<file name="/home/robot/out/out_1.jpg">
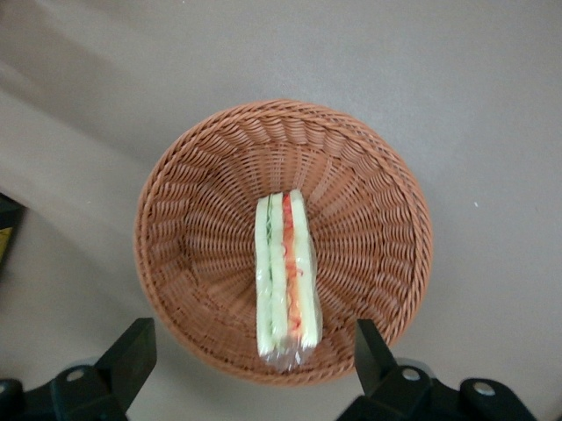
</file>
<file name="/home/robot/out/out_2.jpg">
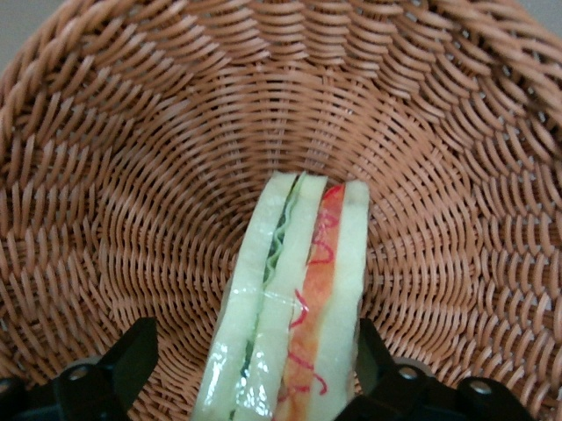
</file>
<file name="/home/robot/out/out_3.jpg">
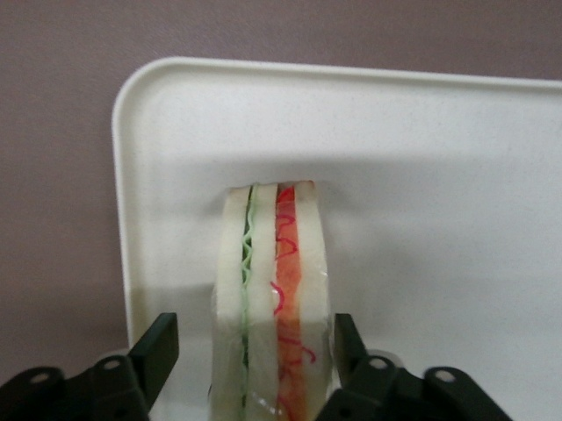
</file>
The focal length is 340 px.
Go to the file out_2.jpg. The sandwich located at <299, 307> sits 5 inches from the camera.
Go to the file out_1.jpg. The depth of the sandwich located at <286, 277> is 12 inches.
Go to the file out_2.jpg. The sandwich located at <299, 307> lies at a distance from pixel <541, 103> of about 5 inches.
